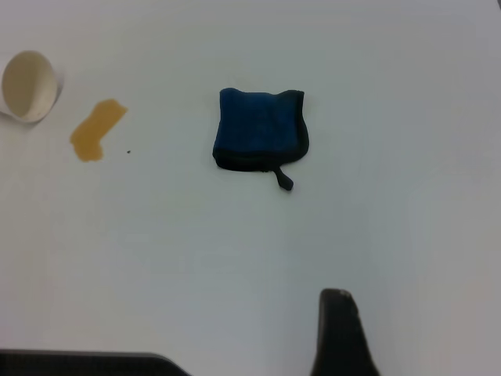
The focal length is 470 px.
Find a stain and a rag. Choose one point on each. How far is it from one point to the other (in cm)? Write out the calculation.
Stain: pixel (95, 129), depth ≈ 61.8 cm
Rag: pixel (260, 129), depth ≈ 59.2 cm
Difference in the image plane ≈ 21.1 cm
Depth difference = 61.8 - 59.2 = 2.6 cm
Straight-line distance = √(difference in the image plane² + depth difference²) = √(21.1² + 2.6²) = 21.3 cm
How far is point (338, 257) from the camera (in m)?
0.505
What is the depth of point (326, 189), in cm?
55.2
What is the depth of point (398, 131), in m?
0.594
